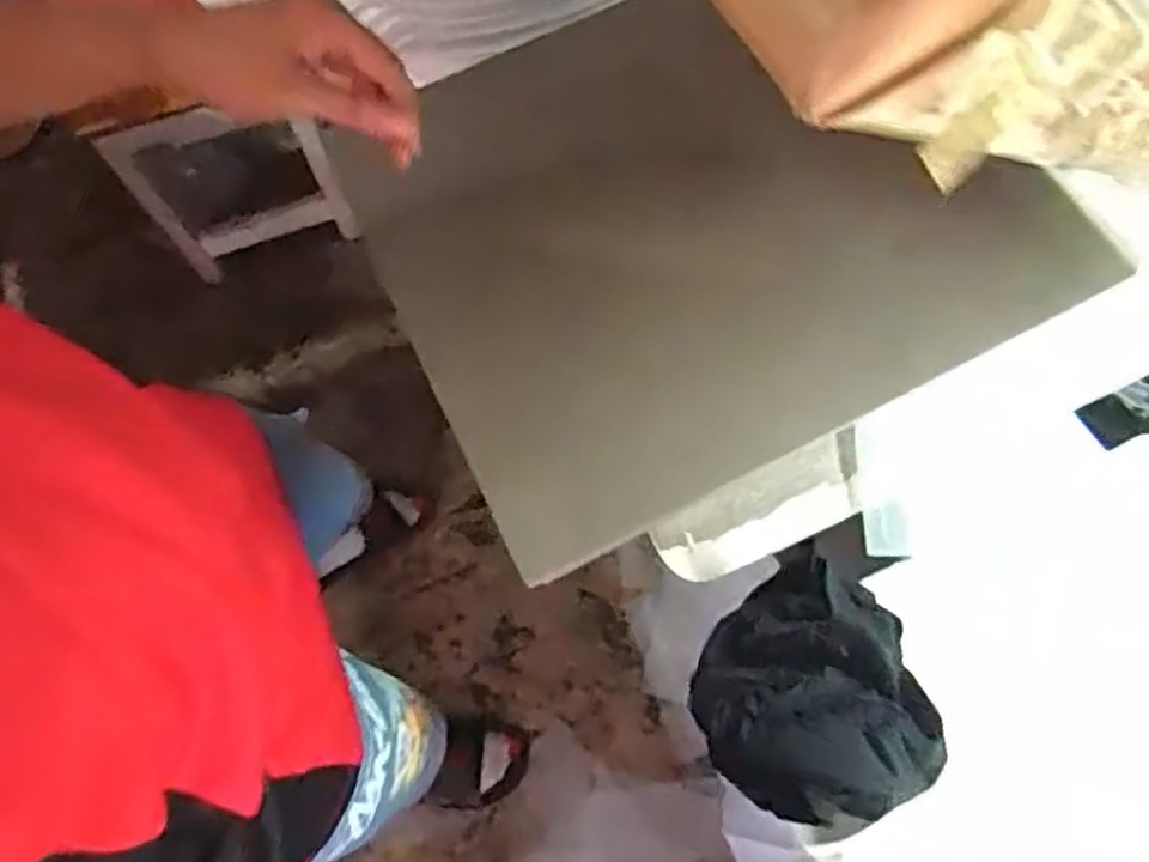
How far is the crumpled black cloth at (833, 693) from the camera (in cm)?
55.9
